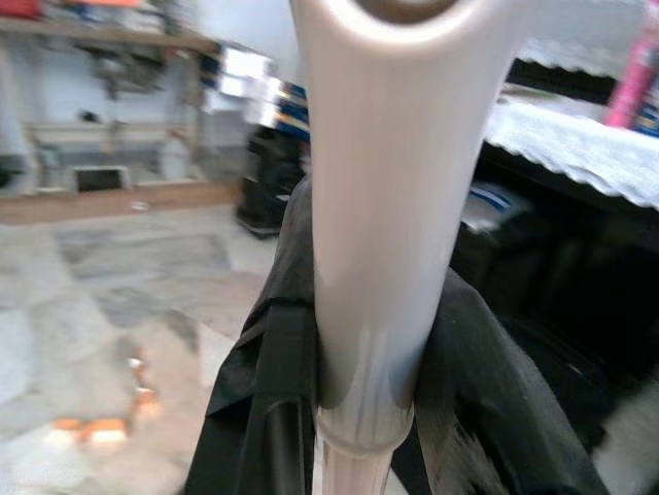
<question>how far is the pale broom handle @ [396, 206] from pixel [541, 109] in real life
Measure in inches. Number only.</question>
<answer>42.1</answer>
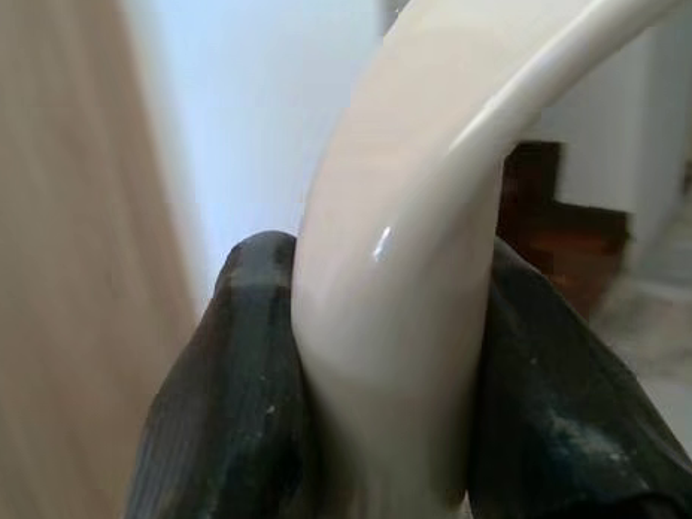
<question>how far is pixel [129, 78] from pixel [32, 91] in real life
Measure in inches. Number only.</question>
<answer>5.5</answer>
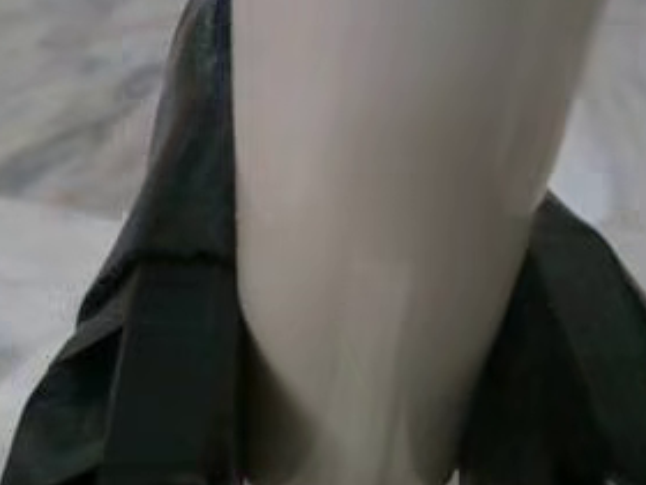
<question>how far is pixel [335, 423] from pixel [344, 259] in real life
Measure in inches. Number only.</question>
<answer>0.7</answer>
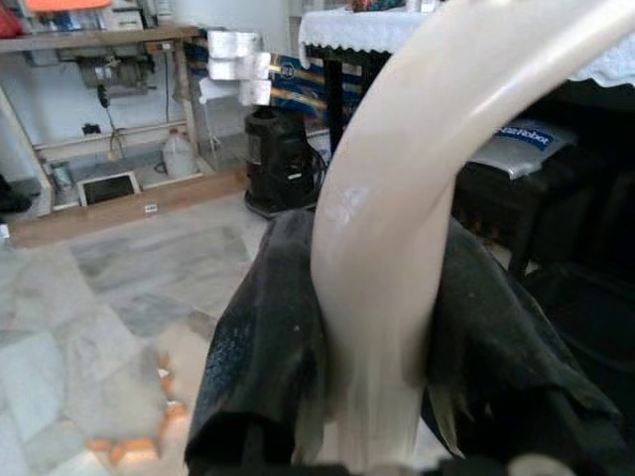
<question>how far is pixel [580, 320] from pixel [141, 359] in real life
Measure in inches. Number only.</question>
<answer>40.3</answer>
